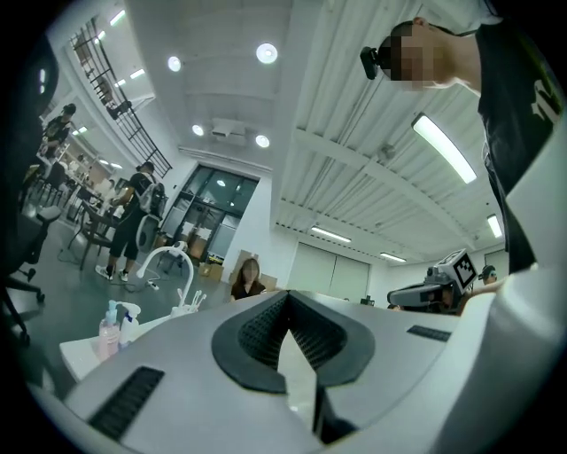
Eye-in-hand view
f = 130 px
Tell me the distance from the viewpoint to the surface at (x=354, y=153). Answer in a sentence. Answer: That's 1.55 m.
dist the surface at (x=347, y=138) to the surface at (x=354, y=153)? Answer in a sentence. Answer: I get 0.22 m.
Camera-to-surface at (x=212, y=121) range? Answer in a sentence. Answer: I'd estimate 4.52 m.
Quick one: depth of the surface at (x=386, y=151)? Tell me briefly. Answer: Around 1.09 m.
